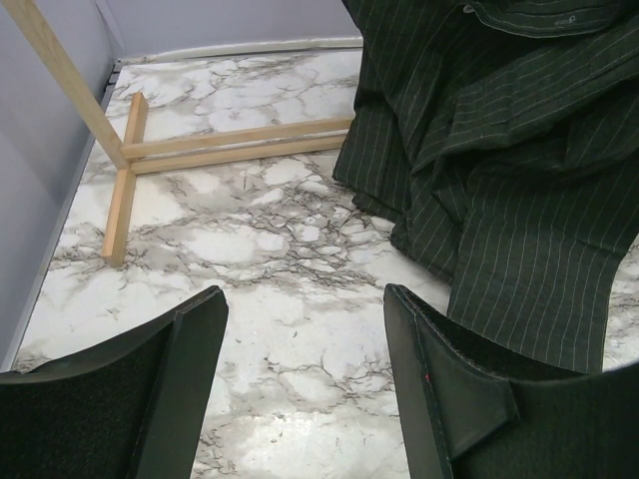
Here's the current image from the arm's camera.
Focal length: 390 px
Is pixel (67, 296) less than 63 cm from the camera? (Y/N)
Y
Please report the distance between the lens and pixel (332, 380). Measure in cm.
Approx. 35.7 cm
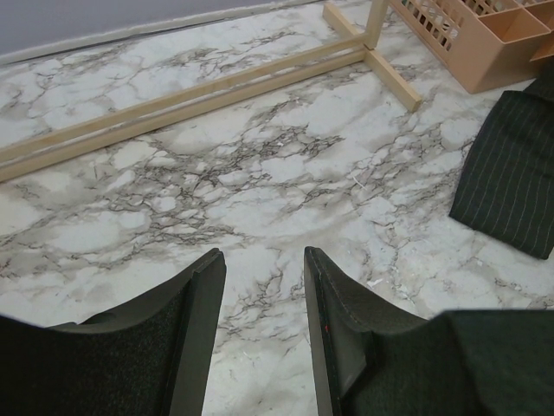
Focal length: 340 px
Is pixel (381, 119) less than 100 cm from the camera? (Y/N)
Y
Please report the distance between the lens and pixel (135, 100). Measure in cm.
Approx. 51.1 cm
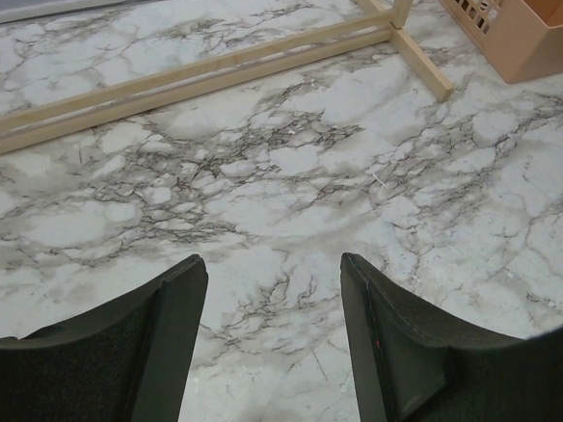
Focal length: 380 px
Is pixel (437, 331) less than 10 cm from the camera? (Y/N)
Y
Please report the distance between the lens and pixel (416, 414). Measure in cm.
Approx. 6.6 cm
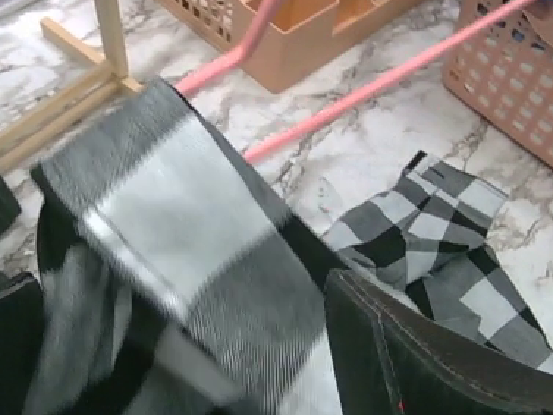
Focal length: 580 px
Is pixel (417, 6) less than 120 cm from the camera? (Y/N)
Y
Please report the distance between the lens and pixel (380, 229). Measure in cm.
Approx. 53.3 cm
